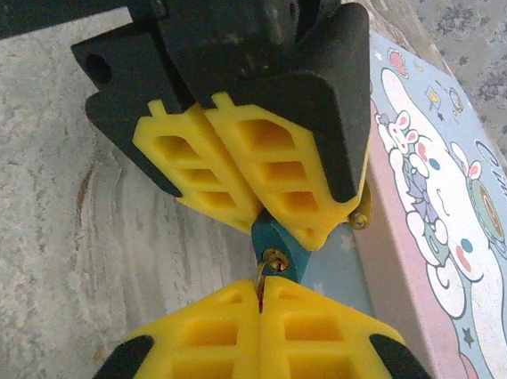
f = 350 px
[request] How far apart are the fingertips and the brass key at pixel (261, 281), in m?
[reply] Around 0.007 m to the brass key at pixel (261, 281).
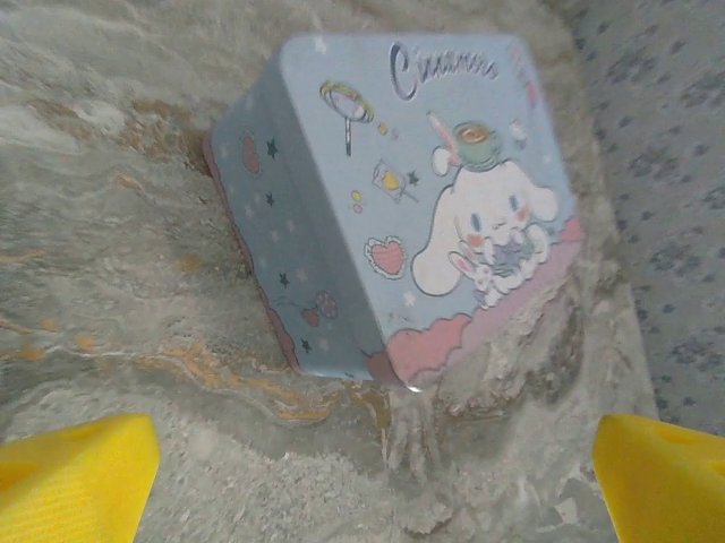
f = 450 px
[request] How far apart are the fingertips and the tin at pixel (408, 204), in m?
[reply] Around 0.096 m to the tin at pixel (408, 204).
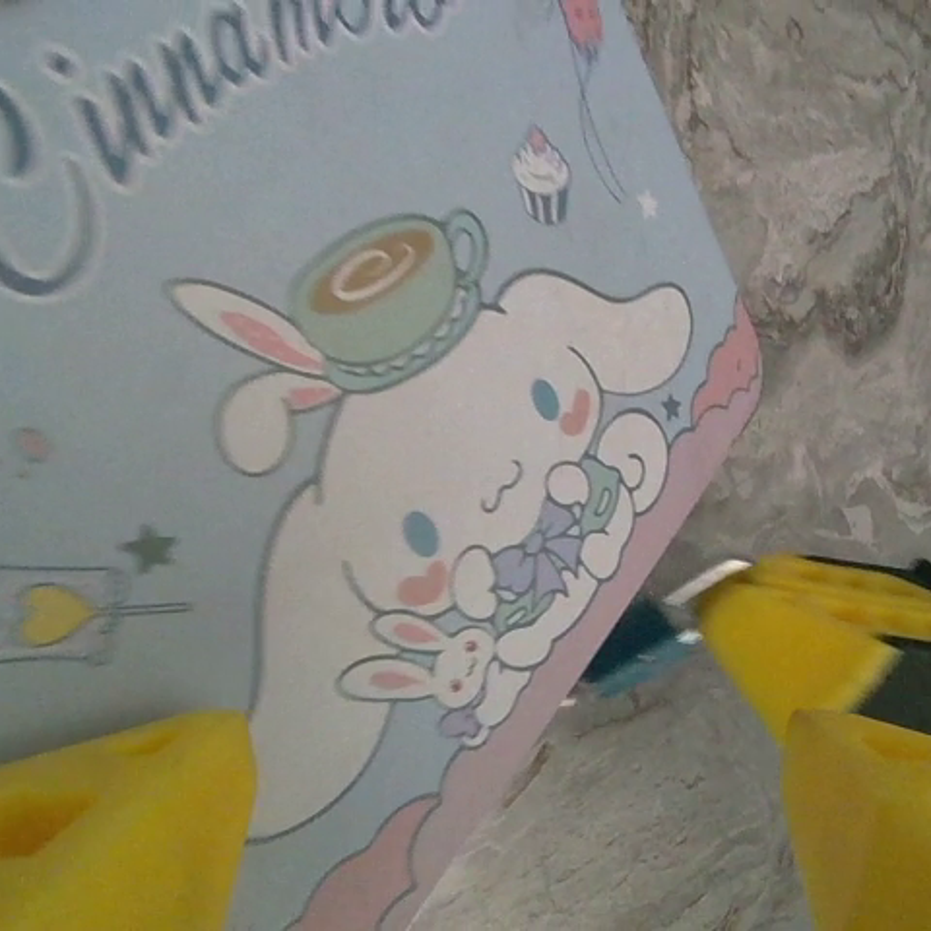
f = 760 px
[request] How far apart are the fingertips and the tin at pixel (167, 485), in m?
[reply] Around 0.054 m to the tin at pixel (167, 485).
